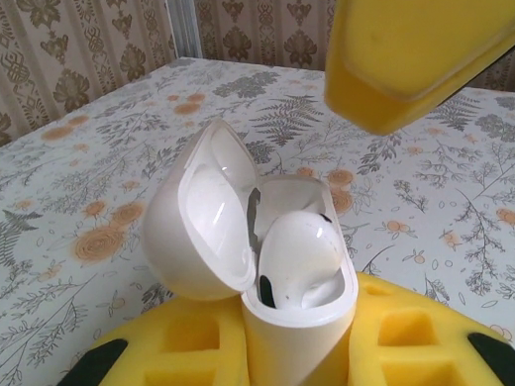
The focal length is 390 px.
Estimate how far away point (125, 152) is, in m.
0.484
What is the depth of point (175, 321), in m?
0.067
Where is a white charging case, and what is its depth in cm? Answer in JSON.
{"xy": [197, 247], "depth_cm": 5.5}
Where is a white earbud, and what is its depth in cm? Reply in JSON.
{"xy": [300, 254], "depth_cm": 6.5}
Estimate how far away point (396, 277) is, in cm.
30.0
